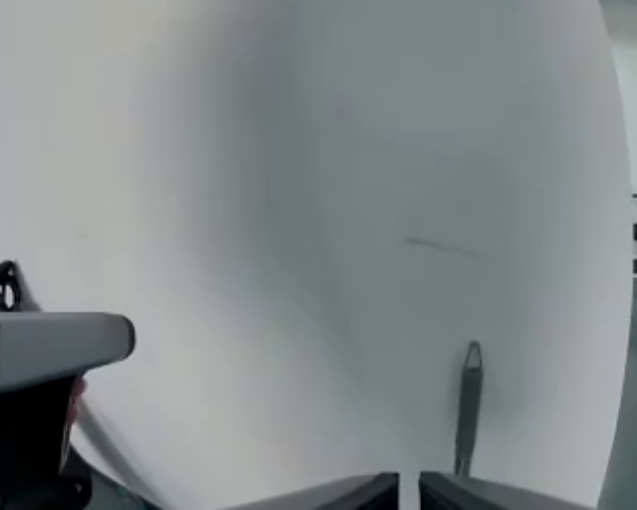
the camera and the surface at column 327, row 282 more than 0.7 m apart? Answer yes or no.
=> No.
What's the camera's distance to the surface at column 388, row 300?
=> About 0.273 m from the camera.
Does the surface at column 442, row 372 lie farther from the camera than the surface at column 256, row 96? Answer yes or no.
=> No.
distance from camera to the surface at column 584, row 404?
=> Maybe 0.189 m.
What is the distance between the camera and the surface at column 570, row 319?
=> Roughly 0.190 m.
